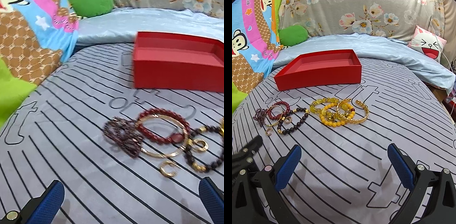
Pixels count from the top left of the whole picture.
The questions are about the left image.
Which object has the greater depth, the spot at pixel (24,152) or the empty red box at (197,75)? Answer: The empty red box at (197,75)
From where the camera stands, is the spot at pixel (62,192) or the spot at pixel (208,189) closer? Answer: The spot at pixel (208,189)
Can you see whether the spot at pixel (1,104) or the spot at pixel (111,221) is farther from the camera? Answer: The spot at pixel (1,104)
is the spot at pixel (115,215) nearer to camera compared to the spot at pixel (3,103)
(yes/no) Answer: Yes
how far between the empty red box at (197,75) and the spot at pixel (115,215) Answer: 22 cm
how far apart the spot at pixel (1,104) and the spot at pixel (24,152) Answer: 15 cm
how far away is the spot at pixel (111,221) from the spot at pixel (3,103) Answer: 29 cm
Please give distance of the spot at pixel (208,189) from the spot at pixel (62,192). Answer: 10 cm
